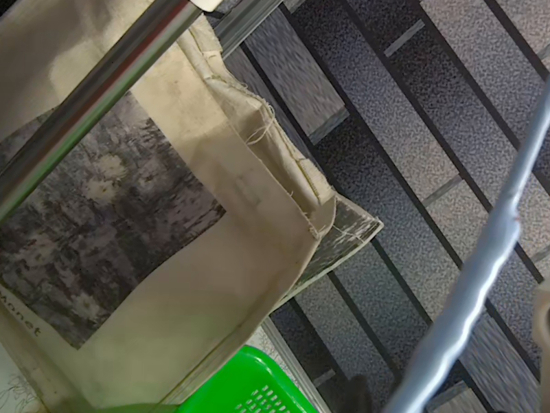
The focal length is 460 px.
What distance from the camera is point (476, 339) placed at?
0.684 metres

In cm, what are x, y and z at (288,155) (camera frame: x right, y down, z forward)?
(1.7, -4.9, 47.2)

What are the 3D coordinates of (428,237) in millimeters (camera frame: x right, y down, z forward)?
(234, 44, 682)

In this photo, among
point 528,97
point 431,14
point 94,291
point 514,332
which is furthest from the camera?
point 514,332

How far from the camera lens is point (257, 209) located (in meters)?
0.403

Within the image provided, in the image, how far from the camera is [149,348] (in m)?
0.436

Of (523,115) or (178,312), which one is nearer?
(178,312)

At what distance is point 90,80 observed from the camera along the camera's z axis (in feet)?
0.965

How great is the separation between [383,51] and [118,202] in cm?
41.4

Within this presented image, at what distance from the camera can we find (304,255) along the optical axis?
1.192 feet

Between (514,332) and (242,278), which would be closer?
(242,278)

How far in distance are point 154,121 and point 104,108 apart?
125mm

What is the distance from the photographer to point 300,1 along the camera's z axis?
0.701 meters

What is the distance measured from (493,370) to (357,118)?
40.9cm

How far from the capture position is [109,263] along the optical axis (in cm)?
42.6

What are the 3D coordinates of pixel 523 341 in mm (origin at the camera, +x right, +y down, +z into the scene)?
(365, 187, 653)

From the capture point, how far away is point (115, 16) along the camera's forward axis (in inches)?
14.86

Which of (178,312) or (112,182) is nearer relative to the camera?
(178,312)

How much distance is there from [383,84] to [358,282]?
0.975ft

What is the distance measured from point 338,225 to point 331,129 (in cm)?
30.6

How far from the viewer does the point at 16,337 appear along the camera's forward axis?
0.485 metres

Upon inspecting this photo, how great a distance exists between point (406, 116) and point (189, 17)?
463 mm

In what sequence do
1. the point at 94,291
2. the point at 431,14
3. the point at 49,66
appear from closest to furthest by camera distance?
the point at 49,66, the point at 94,291, the point at 431,14
